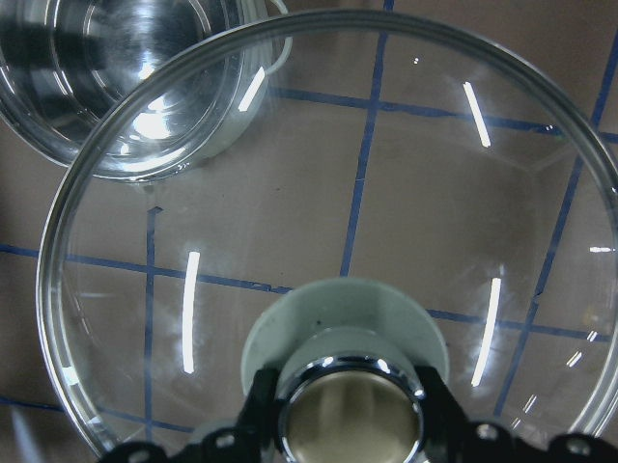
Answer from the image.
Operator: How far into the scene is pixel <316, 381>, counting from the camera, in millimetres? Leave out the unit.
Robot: 122
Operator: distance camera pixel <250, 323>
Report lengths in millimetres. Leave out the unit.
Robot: 578
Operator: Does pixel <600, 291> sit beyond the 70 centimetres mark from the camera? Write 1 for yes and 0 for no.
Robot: 0
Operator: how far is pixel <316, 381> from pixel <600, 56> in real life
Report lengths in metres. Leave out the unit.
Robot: 0.495
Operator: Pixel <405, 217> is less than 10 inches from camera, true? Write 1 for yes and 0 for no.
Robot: 0
